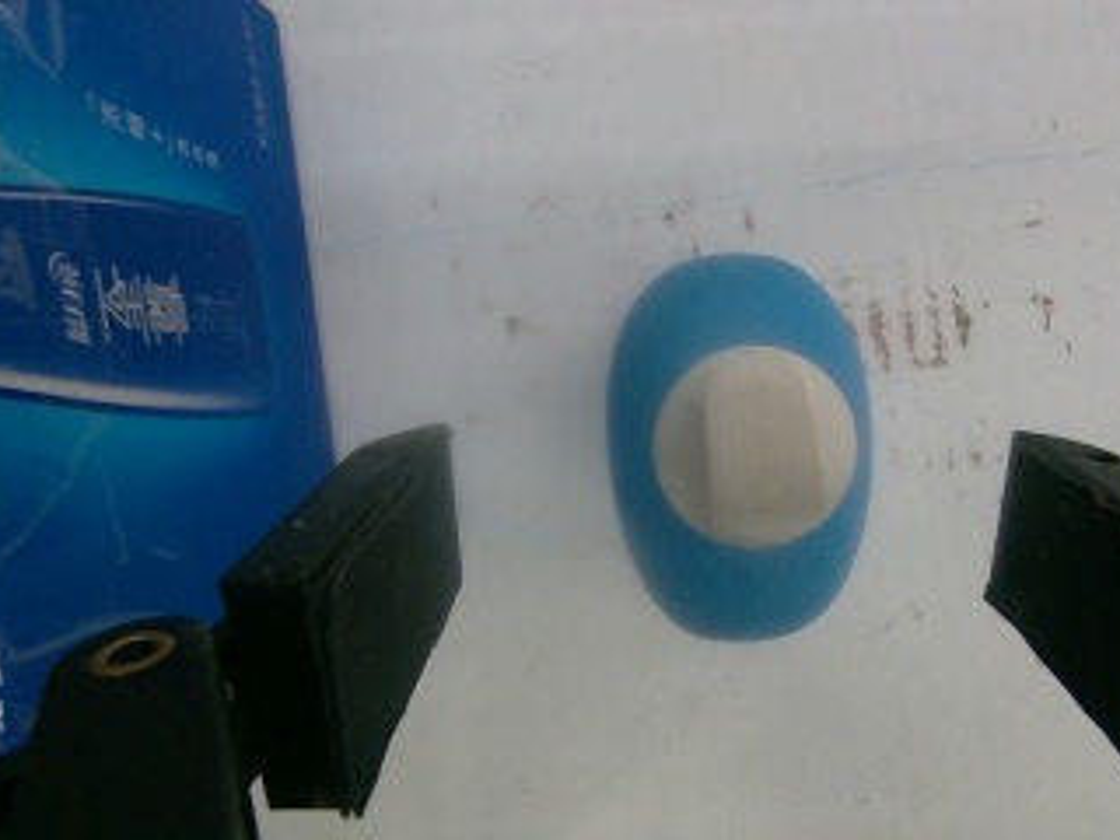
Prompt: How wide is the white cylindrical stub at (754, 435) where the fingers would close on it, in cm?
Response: Something like 3.1cm.

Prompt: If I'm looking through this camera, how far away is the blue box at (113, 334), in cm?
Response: That's 19.2cm.

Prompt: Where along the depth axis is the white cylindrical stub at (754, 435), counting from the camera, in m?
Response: Around 0.112m.

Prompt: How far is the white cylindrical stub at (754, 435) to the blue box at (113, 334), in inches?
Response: ~6.8in

